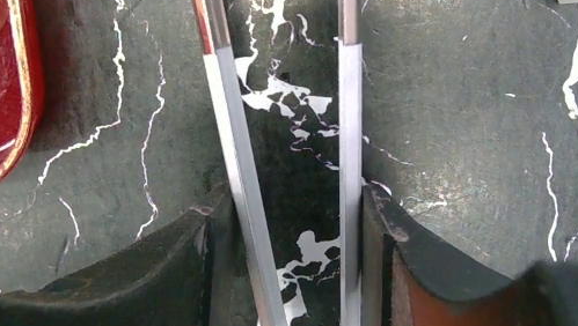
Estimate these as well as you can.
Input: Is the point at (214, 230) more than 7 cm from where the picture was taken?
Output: yes
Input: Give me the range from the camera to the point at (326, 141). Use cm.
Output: The point at (326, 141) sits about 15.1 cm away.
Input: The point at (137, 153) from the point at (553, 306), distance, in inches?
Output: Roughly 5.5 in.
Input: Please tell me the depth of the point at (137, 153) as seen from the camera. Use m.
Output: 0.155 m, roughly.
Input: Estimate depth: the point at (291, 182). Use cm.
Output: Maybe 15.5 cm.
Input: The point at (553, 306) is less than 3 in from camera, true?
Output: yes
